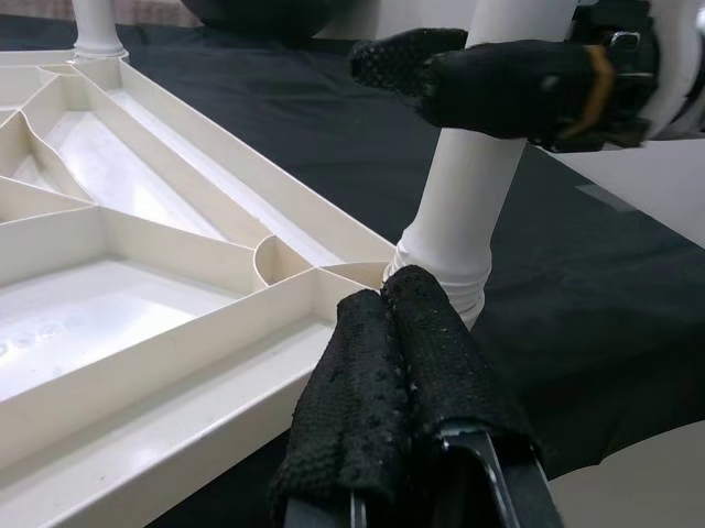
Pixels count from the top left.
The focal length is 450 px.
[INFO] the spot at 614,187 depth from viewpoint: 525mm
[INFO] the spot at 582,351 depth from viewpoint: 271mm
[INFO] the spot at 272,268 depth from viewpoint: 254mm
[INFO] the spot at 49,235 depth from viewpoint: 229mm
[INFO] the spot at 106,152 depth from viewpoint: 374mm
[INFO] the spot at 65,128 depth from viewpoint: 397mm
